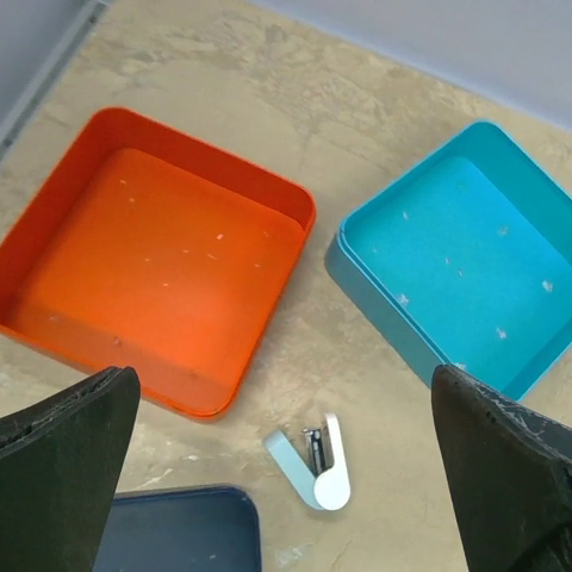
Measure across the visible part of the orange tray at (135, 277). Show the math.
Physical span ≈ 19.3 cm
Opposite edges: (29, 204), (271, 315)
Span in pixels = √((271 − 29)² + (315 − 204)²) = 266 px
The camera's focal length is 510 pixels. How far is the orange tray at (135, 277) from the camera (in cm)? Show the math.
Depth = focal length × physical span ÷ span in pixels = 510 × 19.3 ÷ 266 = 37.0 cm
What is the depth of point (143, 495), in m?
0.35
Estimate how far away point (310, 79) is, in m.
0.49
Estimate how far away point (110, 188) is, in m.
0.42
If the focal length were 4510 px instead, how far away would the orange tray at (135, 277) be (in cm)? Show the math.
Depth = focal length × physical span ÷ span in pixels = 4510 × 19.3 ÷ 266 = 327.2 cm
